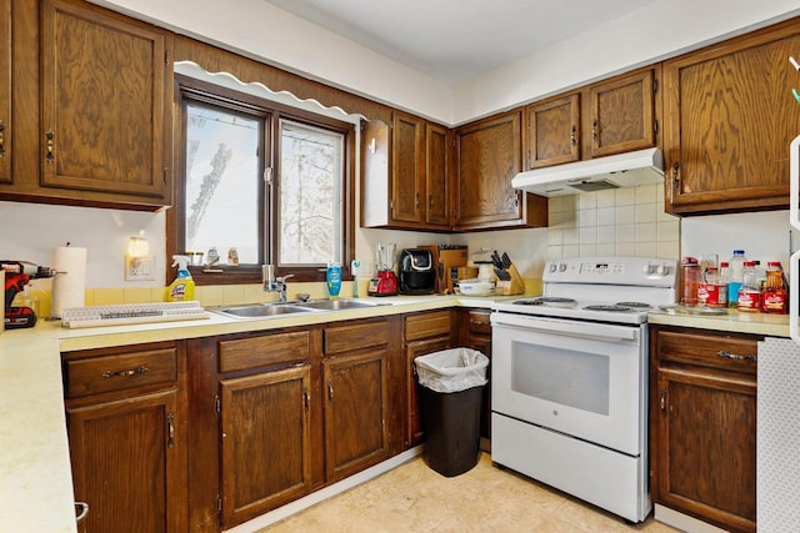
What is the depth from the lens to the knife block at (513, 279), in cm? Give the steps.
Edges: (514, 263), (514, 295)
Physical size parallel to the image plane ~ 21.5 cm
Apparent size = 295 - 263 = 32 px
Focal length ~ 440 px
Distance = focal length * physical size / apparent size = 440 * 21.5 / 32 = 295.6 cm
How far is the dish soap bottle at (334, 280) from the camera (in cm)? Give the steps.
Edges: (334, 262), (334, 299)
Physical size parallel to the image plane ~ 22.5 cm
Apparent size = 299 - 262 = 37 px
Distance = focal length * physical size / apparent size = 440 * 22.5 / 37 = 267.6 cm
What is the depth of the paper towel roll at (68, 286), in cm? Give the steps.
Edges: (64, 245), (60, 318)
Physical size parallel to the image plane ~ 29.1 cm
Apparent size = sqrt((64 - 60)**2 + (318 - 245)**2) = 73 px
Distance = focal length * physical size / apparent size = 440 * 29.1 / 73 = 175.4 cm
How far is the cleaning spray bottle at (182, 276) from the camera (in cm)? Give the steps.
Edges: (180, 254), (180, 301)
Physical size parallel to the image plane ~ 22.0 cm
Apparent size = 301 - 254 = 47 px
Distance = focal length * physical size / apparent size = 440 * 22.0 / 47 = 206.0 cm
